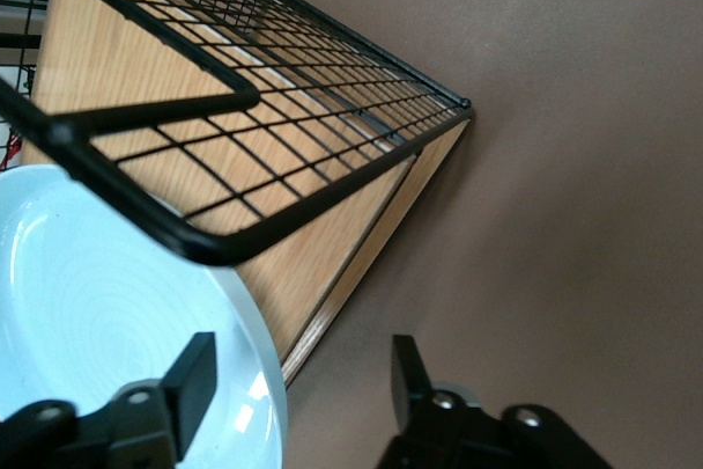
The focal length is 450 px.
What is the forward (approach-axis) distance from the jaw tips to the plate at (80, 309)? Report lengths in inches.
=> 2.0 in
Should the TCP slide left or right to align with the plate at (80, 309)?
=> Left
